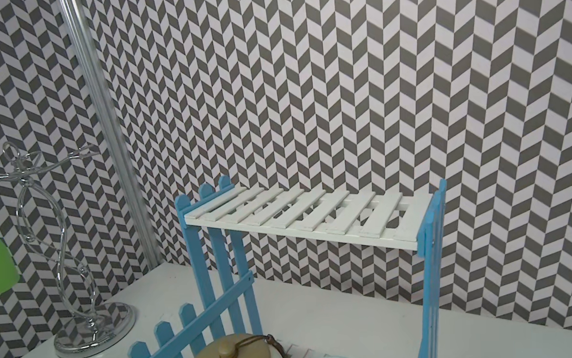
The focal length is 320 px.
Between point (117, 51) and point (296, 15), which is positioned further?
point (117, 51)

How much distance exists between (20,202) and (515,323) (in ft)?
2.883

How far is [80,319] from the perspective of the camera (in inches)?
25.50

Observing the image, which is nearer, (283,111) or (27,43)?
(283,111)

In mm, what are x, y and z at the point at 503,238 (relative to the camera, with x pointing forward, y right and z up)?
(509, 355, -92)

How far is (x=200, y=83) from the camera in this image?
2.297ft

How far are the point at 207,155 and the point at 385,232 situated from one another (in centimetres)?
54.8

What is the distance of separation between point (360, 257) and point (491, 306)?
239 mm

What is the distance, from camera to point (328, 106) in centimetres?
59.1

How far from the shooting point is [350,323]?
1.838ft

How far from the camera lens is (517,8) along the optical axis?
44.3cm

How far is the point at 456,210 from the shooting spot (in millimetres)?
534

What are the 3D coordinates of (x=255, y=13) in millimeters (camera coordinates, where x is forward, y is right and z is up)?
(606, -53, 266)

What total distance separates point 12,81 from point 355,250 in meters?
0.781

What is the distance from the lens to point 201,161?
762 mm

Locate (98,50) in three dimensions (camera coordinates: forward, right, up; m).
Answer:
(0.811, -0.444, 0.277)

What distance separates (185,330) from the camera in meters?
0.395

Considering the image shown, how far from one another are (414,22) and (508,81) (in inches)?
6.01

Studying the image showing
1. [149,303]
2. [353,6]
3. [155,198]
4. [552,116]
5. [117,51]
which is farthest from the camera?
[155,198]

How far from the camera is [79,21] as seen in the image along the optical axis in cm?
79.7

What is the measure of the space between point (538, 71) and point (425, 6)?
0.173 meters

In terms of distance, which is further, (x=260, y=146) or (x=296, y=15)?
(x=260, y=146)

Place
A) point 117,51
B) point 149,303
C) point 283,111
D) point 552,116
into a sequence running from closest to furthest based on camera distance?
1. point 552,116
2. point 283,111
3. point 149,303
4. point 117,51
